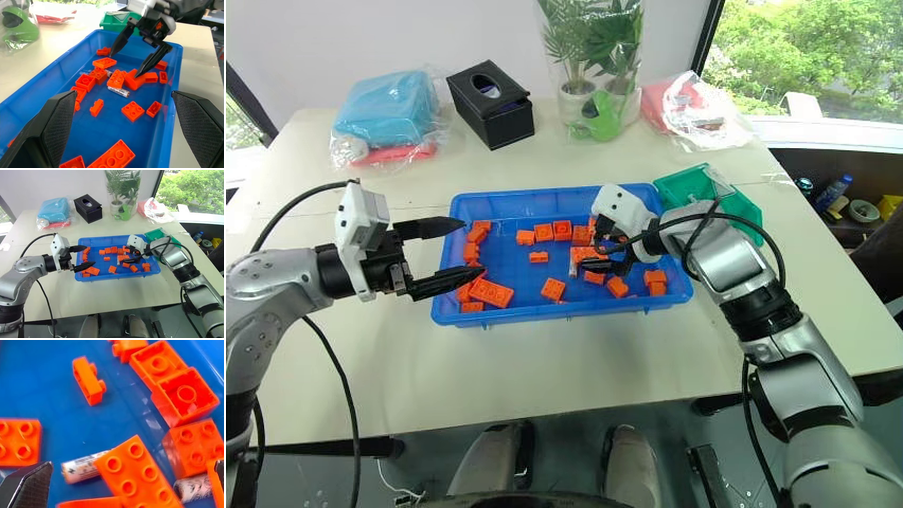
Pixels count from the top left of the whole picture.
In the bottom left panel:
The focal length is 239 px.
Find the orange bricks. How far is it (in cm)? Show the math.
Location: (141, 483)
Edge pixels: (123, 506), (165, 479)
Apparent span = √((165 - 123)² + (506 - 479)²) = 50 px
True span ≈ 2.9 cm
Depth = focal length × true span / apparent span = 239 × 2.9 / 50 = 13.9 cm
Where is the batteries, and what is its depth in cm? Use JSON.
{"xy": [84, 467], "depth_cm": 13.8}
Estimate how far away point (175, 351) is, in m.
0.183
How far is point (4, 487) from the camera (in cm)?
7.4
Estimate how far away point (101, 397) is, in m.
0.162
